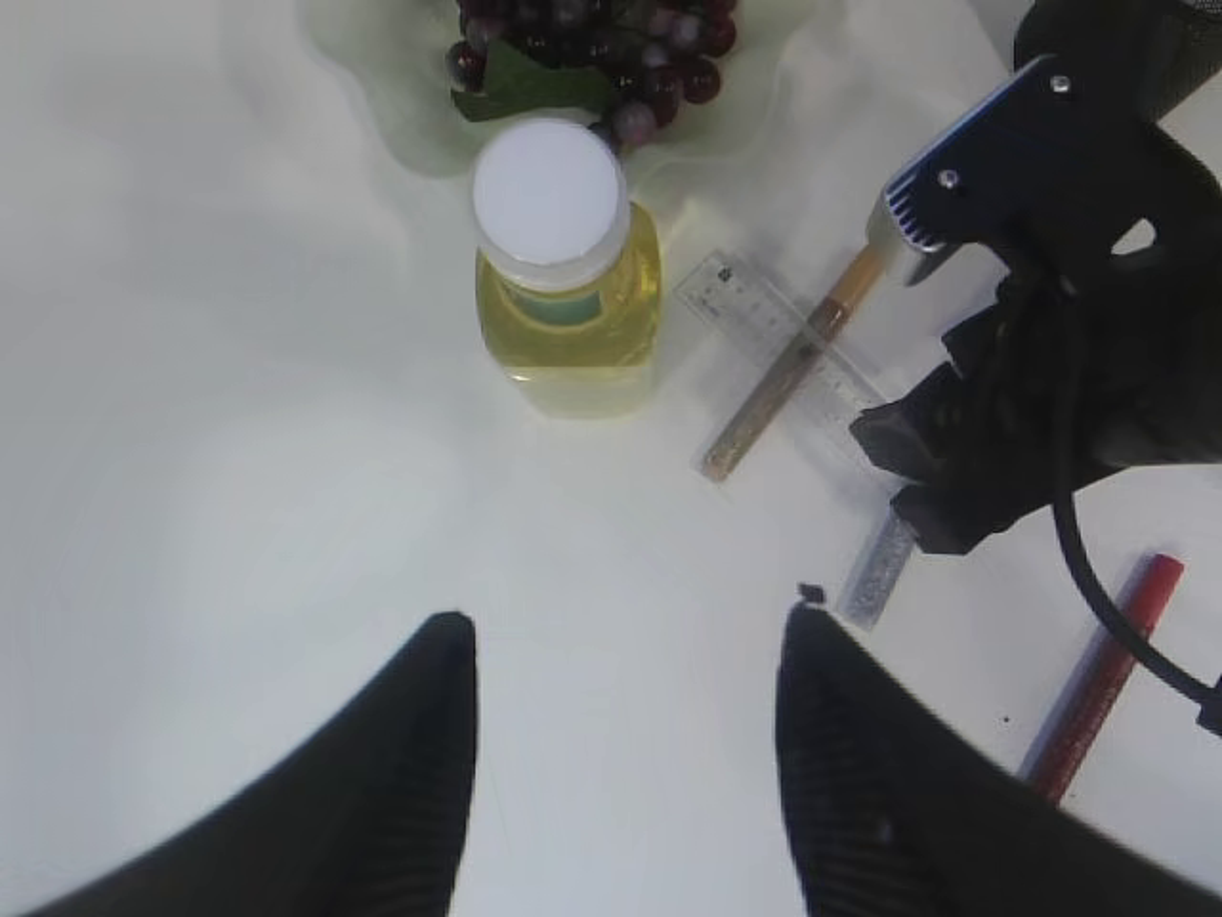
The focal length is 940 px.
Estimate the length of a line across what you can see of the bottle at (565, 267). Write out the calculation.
True size ≈ 5.8 cm
Edges: (479, 271), (660, 264)
Apparent size = sqrt((660 - 479)^2 + (271 - 264)^2) = 181 px
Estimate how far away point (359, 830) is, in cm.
7.2
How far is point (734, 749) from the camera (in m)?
0.41
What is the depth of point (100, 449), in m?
0.43
